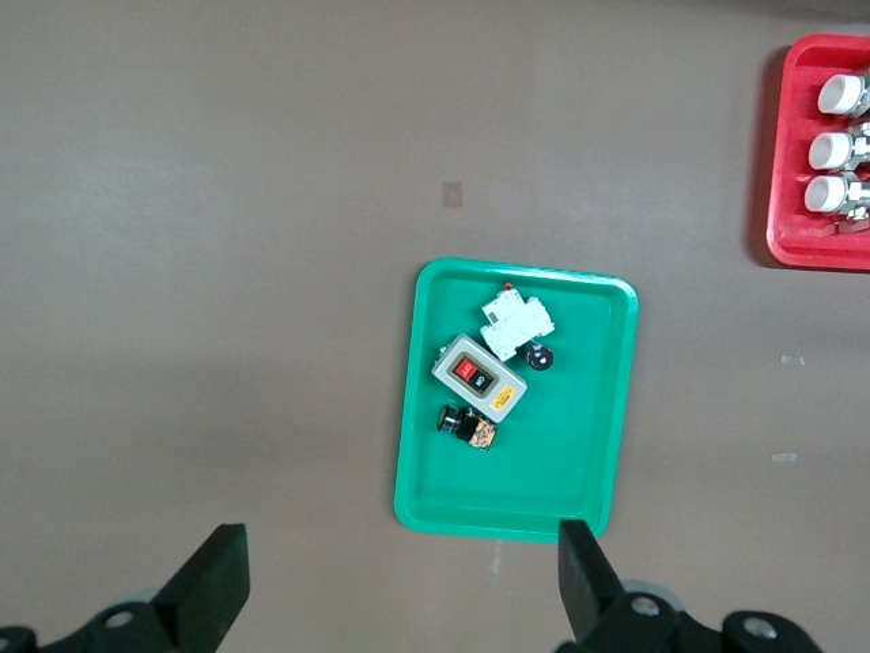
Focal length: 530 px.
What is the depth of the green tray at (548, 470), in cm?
63.3
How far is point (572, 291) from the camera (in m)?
0.64
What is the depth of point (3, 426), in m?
0.63
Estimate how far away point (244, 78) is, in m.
0.60
